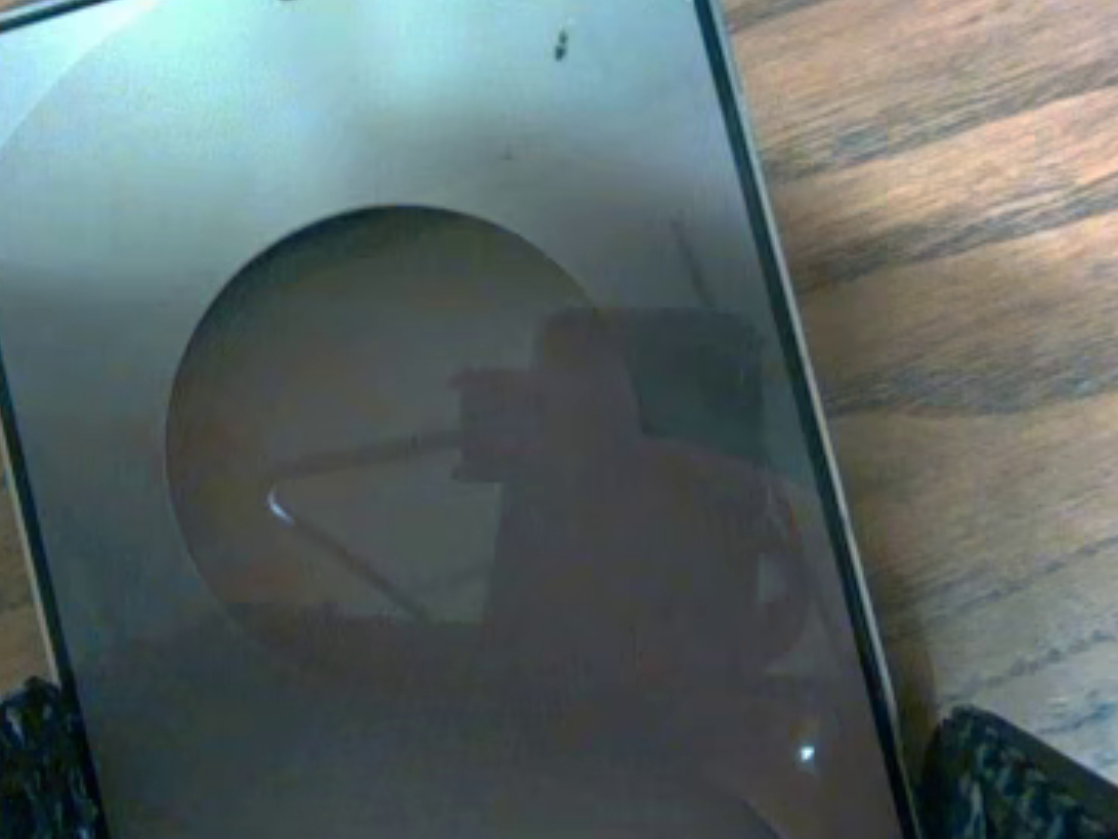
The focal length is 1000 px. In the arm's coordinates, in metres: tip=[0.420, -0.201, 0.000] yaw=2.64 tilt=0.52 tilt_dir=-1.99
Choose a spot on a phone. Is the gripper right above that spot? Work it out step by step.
Phone: at (456, 606)
Where the gripper would land: (494, 764)
Gap right in the picture ~ -0.004 m
Gap up in the picture ~ 0.015 m
Picture right, in the arm's axes = (cos(yaw), sin(yaw)) = (cos(2.64), sin(2.64)) = (-0.877, 0.481)
Picture up, in the arm's axes = (-sin(yaw), cos(yaw)) = (-0.481, -0.877)
Move = gap right * picture right + gap up * picture up = -0.004 * (-0.877, 0.481) + 0.015 * (-0.481, -0.877) = (-0.004, -0.015) m
New position = tip + move = (0.420, -0.201) + (-0.004, -0.015) = (0.416, -0.216) m
Distance to move = sqrt((-0.004)**2 + (-0.015)**2) = 0.016 m
Lined up (within 0.02 m)? 0.016 < 0.02, so yes
